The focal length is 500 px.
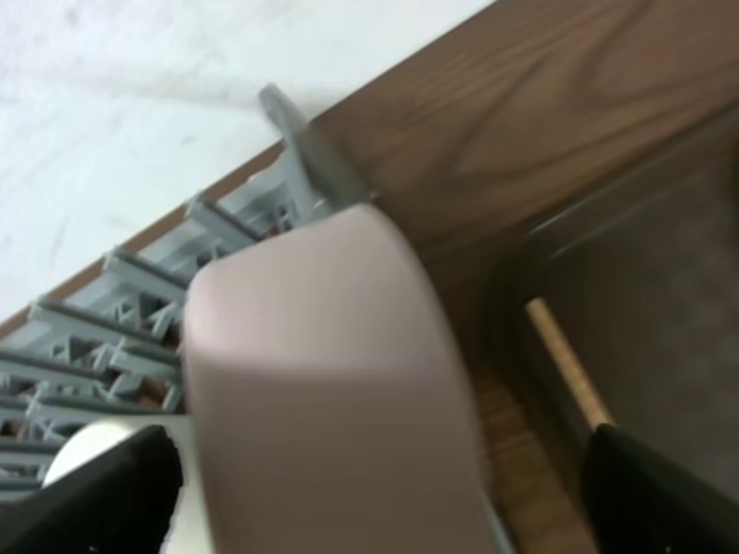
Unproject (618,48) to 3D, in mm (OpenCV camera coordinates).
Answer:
(142, -131, 283)

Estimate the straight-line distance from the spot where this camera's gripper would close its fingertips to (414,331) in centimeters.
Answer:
2.8

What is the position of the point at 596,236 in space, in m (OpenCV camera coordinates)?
(0.112, -0.020, 0.244)

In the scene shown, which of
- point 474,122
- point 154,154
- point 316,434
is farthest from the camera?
point 154,154

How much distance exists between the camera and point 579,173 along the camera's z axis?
26.3 centimetres

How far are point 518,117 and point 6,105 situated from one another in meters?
0.293

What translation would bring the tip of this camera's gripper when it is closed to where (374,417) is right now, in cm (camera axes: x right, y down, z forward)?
(0.1, -0.4, 1.1)

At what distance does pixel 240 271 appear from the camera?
0.404ft

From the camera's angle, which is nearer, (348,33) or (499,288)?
(499,288)

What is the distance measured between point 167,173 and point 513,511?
0.305m

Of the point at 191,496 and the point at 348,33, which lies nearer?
the point at 191,496

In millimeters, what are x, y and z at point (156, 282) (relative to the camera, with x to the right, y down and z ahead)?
(-113, 3, 266)

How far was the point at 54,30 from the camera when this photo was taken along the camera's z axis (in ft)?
0.854

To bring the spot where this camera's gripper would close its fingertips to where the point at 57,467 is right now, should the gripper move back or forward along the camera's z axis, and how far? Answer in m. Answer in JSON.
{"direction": "forward", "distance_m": 0.091}

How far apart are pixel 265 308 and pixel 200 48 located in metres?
0.238

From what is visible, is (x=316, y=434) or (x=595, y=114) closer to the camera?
(x=316, y=434)

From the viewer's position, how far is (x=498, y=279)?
257 mm

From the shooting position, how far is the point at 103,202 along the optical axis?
1.173ft

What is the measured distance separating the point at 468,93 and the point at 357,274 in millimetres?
238

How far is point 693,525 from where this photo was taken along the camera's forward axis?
6.1cm

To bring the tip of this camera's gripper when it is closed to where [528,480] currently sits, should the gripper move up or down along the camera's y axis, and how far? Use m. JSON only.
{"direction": "down", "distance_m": 0.055}

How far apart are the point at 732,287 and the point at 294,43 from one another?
0.270m

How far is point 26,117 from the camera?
0.292 m

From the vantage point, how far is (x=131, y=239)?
392 mm

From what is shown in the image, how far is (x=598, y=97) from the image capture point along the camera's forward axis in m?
0.276

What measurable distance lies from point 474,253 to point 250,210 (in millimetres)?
141

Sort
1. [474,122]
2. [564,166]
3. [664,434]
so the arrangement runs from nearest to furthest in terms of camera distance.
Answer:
[664,434]
[564,166]
[474,122]
